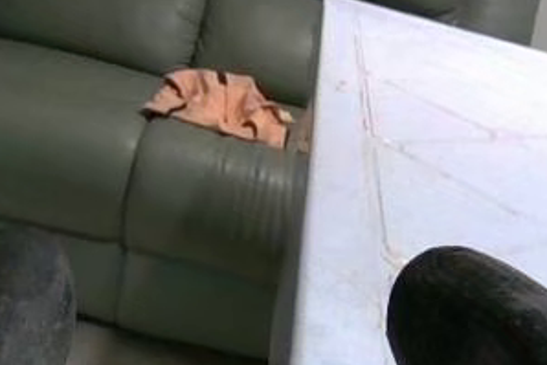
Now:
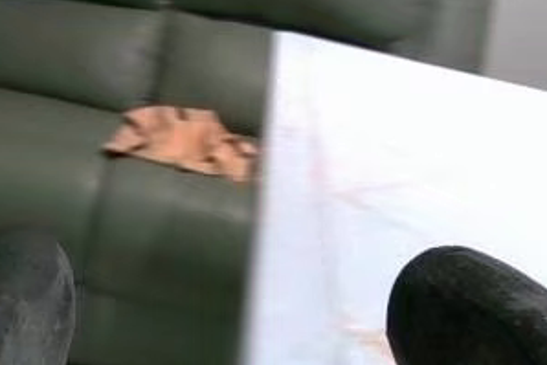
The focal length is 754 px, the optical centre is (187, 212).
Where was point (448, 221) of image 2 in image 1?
[495, 178]
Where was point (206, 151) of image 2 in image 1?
[245, 116]
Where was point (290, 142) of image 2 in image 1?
[339, 98]
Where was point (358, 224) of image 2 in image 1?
[407, 178]
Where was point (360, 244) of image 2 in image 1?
[408, 196]
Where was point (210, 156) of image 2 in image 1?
[248, 121]
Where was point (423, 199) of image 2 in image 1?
[470, 159]
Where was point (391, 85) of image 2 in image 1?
[439, 52]
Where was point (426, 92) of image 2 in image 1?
[474, 61]
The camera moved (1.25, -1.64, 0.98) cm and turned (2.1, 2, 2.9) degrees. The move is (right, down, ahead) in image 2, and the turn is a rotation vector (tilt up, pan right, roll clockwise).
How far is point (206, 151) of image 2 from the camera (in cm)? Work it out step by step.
Match in image 1: (245, 116)
Lens distortion: small
With the camera's turn undone = (245, 116) rotated by (-2.1, -2, -2.9) degrees = (214, 142)
Disparity in y = 142 − 151 = -9 px, too small to triangulate
Depth by eye ≈ 125.9 cm
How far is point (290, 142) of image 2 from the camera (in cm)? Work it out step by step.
Match in image 1: (339, 98)
Lens distortion: small
With the camera's turn undone = (339, 98) rotated by (-2.1, -2, -2.9) degrees = (306, 120)
Disparity in y = 120 − 142 = -22 px
Pixels from centre = 120 − 212 = -92 px
Depth = (focal length × move down − pixels from centre × move ahead) ÷ disparity = (754 × (-1.64) − (-92) × 0.98) ÷ (-22) = (-1236.56 − (-90.16)) ÷ (-22) = -1146.4 ÷ (-22) = 52.1 cm
